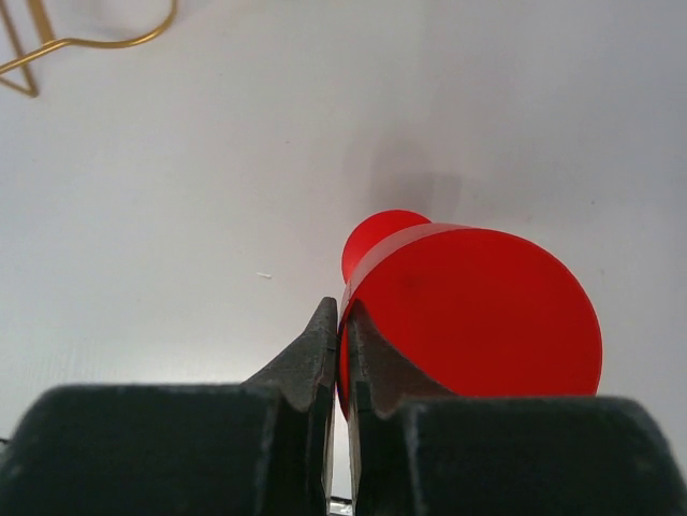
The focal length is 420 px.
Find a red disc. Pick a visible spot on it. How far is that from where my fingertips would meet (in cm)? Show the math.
Where the fingertips would meet: pixel (341, 305), depth ~ 14.9 cm
Red disc: pixel (478, 305), depth ~ 15.0 cm
Ahead = object depth - fingertip depth = 15.0 - 14.9 = 0.1 cm
Right of the fingertips ~ 4.9 cm
Down from the fingertips ~ 0.0 cm
Distance = sqrt(ahead**2 + right**2 + down**2) = sqrt(0.1**2 + 4.9**2 + 0.0**2) = 4.9 cm
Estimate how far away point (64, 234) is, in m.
0.369
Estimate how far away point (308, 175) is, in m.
0.354
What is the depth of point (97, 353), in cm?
36.8
